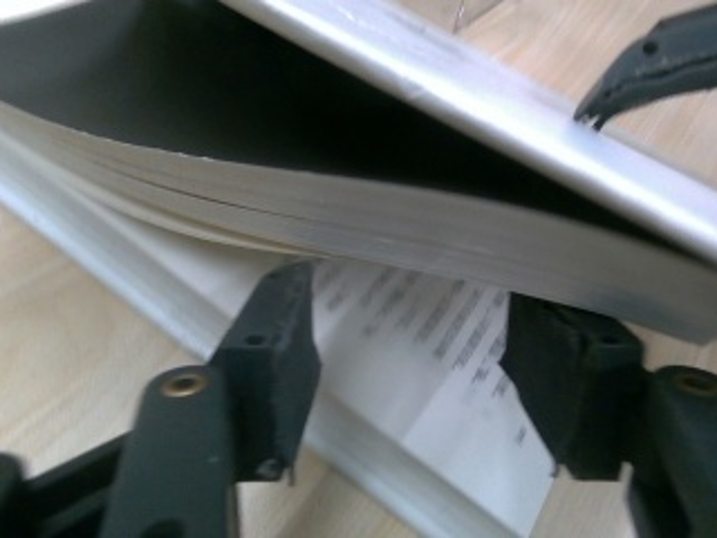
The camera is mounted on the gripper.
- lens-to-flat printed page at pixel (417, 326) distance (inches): 6.1
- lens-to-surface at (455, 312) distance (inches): 6.4
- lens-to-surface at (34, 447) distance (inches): 5.0
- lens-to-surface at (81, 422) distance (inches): 5.2
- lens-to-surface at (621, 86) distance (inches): 4.0
